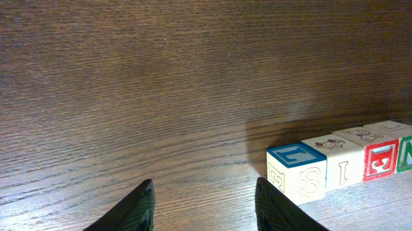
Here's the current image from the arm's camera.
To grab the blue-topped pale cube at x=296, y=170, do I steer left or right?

Right.

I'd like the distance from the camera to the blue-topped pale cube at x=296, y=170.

13.7 centimetres from the camera.

